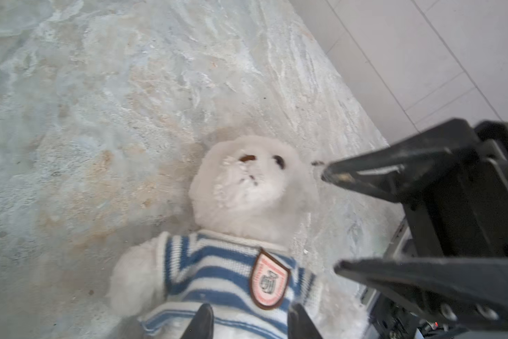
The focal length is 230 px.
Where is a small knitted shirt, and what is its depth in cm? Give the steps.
Position in the image: (207, 259)
Endpoints: (163, 281), (318, 297)
Apparent size = sqrt((318 - 163)**2 + (297 - 281)**2) = 156 px
True size ~ 12.4 cm
Depth = focal length * true size / apparent size = 230 * 12.4 / 156 = 18.3 cm
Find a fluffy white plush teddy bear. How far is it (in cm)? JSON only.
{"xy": [230, 266], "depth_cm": 17.7}
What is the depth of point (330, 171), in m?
0.14
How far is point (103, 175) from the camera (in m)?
0.24
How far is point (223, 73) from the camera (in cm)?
37.9
